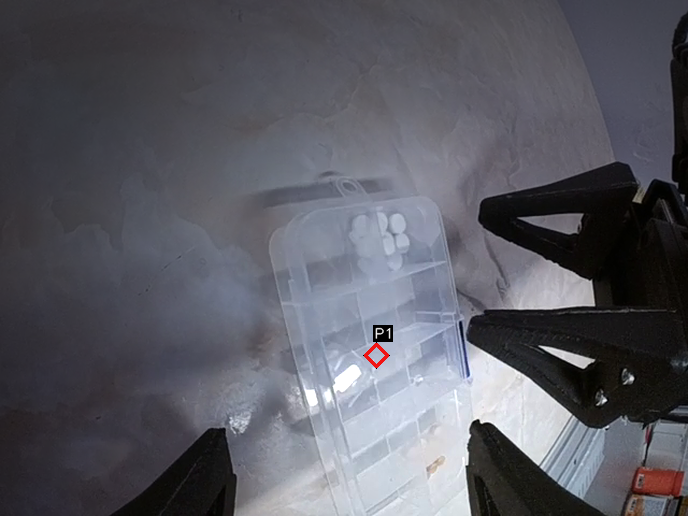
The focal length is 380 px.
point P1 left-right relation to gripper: Right.
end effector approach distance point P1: 0.050 m.
